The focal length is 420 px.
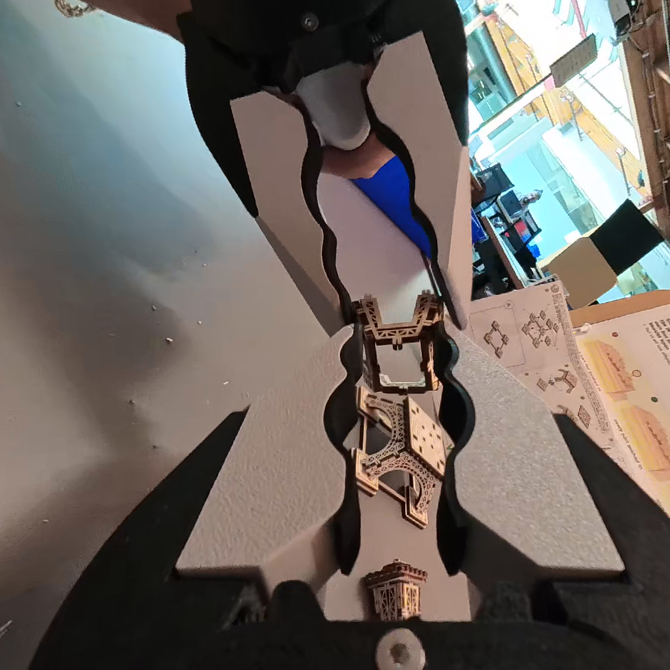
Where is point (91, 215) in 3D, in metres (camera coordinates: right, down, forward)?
(-0.112, -0.055, 0.225)

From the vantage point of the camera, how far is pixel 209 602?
59 millimetres

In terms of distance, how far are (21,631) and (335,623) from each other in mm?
121

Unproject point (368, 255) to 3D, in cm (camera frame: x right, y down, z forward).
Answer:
(4.6, -9.2, 50.4)

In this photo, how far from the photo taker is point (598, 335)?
17.40 inches

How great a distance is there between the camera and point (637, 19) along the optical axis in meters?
4.450

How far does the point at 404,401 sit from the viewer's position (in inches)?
11.74

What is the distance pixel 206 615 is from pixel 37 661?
2.0 centimetres

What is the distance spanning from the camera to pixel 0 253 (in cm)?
18.2

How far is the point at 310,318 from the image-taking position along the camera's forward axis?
328 millimetres

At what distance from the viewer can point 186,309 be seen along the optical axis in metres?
0.238

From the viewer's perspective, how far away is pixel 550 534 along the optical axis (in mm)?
60

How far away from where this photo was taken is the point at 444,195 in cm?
14.8

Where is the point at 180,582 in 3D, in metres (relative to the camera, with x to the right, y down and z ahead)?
(-0.022, 0.036, 0.063)
